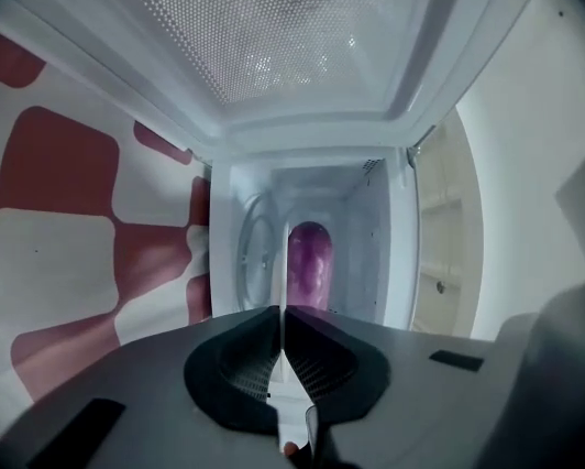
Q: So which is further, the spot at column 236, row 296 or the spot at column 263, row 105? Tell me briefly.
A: The spot at column 236, row 296, it's more distant.
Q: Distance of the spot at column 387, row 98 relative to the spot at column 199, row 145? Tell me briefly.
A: roughly 7.1 inches
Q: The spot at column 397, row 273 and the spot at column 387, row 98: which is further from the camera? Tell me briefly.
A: The farther one is the spot at column 397, row 273.
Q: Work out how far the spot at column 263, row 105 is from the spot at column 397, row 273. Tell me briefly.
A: Straight line: 7.9 inches.
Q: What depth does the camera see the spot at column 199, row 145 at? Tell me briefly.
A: Roughly 5.9 inches.
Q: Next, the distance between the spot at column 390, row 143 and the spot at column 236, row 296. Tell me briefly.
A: roughly 10.3 inches
